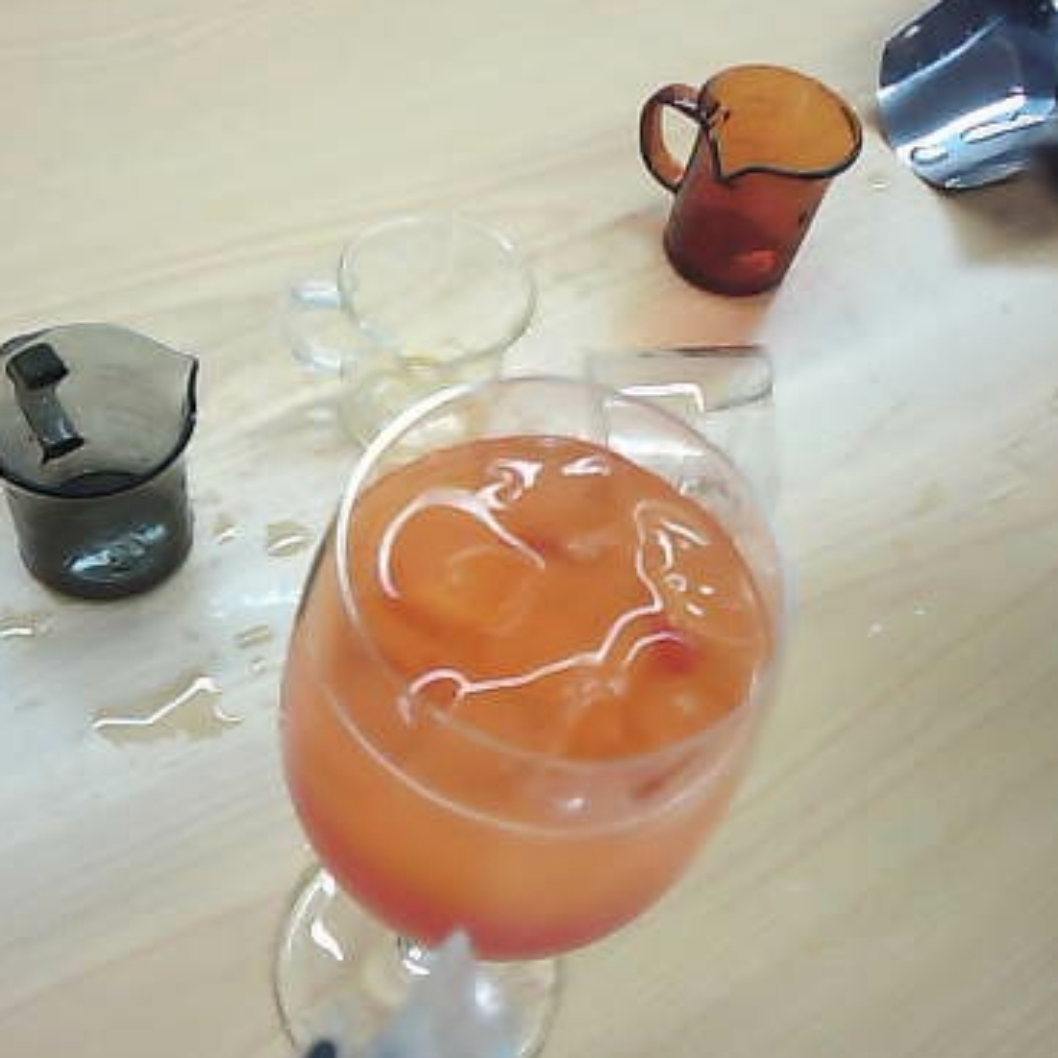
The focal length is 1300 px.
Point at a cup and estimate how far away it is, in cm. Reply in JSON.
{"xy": [776, 134], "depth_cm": 47.3}
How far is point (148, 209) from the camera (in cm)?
47.9
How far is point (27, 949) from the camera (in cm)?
33.5
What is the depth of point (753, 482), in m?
0.451
